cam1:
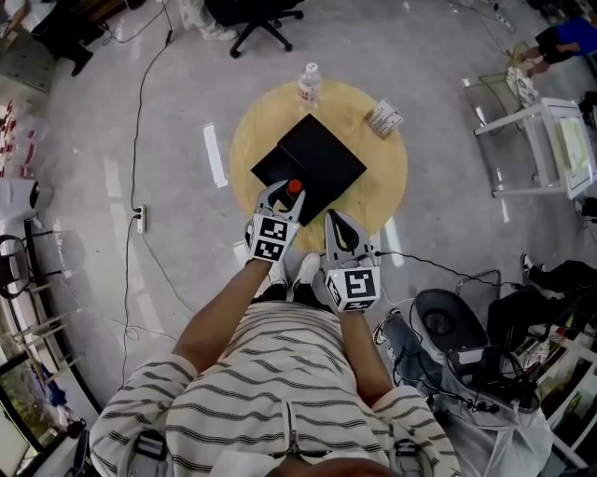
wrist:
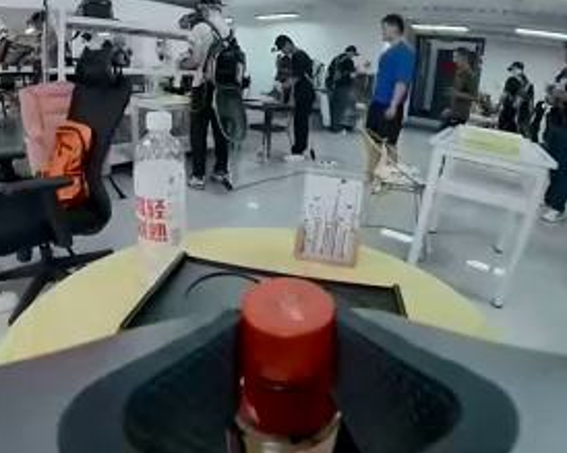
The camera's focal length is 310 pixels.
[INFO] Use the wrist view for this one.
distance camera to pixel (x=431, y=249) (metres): 1.95
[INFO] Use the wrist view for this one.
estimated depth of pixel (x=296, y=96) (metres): 3.42
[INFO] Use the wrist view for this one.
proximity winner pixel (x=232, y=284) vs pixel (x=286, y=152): pixel (x=232, y=284)
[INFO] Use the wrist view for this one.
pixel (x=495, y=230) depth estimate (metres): 2.20
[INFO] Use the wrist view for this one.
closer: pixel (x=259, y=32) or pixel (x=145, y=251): pixel (x=145, y=251)
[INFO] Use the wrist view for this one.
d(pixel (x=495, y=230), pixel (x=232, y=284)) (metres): 2.54
